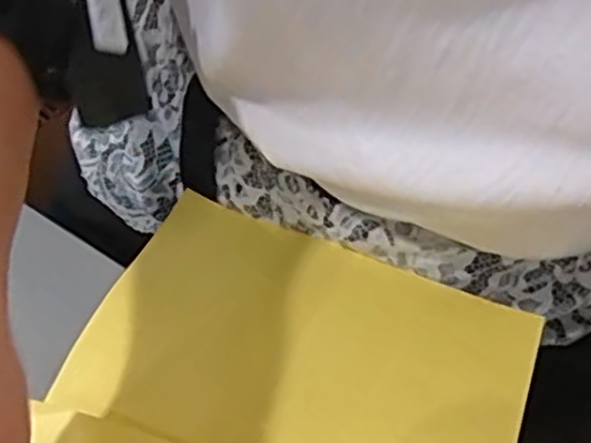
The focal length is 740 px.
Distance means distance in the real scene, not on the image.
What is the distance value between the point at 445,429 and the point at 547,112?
0.443ft

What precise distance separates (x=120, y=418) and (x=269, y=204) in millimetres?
135

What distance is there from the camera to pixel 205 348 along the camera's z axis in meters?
0.334

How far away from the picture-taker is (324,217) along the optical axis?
374mm

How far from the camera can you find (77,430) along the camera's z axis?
0.304m

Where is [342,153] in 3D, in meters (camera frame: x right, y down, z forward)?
(0.020, -0.028, 0.308)

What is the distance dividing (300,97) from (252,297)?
104mm

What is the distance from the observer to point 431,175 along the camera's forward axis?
0.290 m

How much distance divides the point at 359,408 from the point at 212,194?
157 mm

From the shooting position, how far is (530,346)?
344 millimetres

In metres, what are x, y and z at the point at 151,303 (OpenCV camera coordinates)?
(-0.069, 0.040, 0.358)

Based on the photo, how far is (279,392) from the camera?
0.312 m

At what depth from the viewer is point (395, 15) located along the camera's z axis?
24.2 cm

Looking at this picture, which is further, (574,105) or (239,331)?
(239,331)

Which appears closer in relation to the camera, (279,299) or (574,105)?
(574,105)

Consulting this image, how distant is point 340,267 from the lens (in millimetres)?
380

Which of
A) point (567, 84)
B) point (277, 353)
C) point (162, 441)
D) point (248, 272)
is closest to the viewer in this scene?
point (567, 84)

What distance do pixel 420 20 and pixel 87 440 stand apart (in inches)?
8.16

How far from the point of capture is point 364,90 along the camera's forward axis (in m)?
0.283

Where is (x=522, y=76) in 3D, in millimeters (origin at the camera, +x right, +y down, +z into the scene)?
(74, -47, 239)

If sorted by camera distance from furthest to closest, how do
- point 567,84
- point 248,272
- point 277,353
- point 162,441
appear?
point 248,272
point 277,353
point 162,441
point 567,84

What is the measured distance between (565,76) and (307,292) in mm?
174

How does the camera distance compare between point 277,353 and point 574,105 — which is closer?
point 574,105
